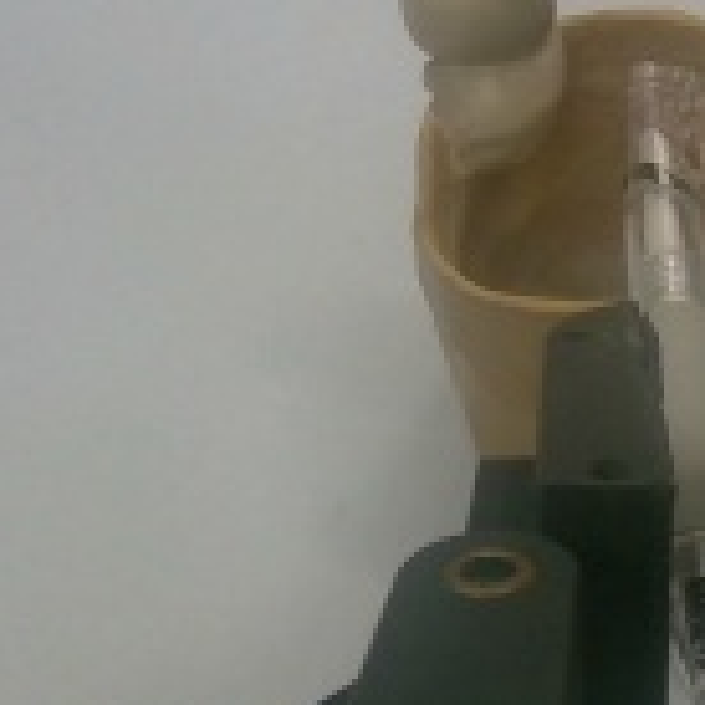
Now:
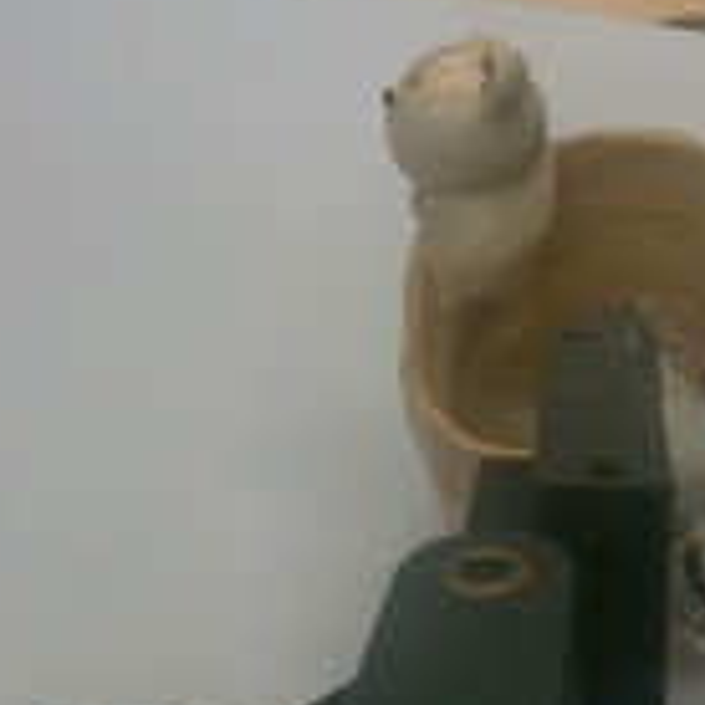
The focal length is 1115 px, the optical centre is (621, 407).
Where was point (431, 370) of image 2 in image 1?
[444, 231]
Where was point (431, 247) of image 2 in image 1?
[442, 117]
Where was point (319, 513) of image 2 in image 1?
[334, 395]
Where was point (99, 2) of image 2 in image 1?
out of view
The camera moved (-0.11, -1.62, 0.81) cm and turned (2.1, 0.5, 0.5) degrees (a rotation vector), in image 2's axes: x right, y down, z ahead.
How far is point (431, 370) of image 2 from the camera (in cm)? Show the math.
Same point in image 1: (444, 231)
Lens distortion: small
With the camera's turn undone = (444, 231) rotated by (-2.1, -0.5, -0.5) degrees = (434, 274)
Parallax in y = 274 - 370 = -96 px
Pixels from centre = 274 - 407 = -133 px
Depth = (focal length * move down - pixels from centre * move ahead) / parallax = (1115 * (-1.62) - (-133) * 0.81) / (-96) = (-1806.3 - (-107.73)) / (-96) = -1698.57 / (-96) = 17.7 cm
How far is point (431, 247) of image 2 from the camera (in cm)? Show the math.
Same point in image 1: (442, 117)
Lens distortion: small
With the camera's turn undone = (442, 117) rotated by (-2.1, -0.5, -0.5) degrees = (431, 161)
Parallax in y = 161 - 247 = -86 px
Pixels from centre = 161 - 407 = -246 px
Depth = (focal length * move down - pixels from centre * move ahead) / parallax = (1115 * (-1.62) - (-246) * 0.81) / (-86) = (-1806.3 - (-199.26)) / (-86) = -1607.04 / (-86) = 18.7 cm
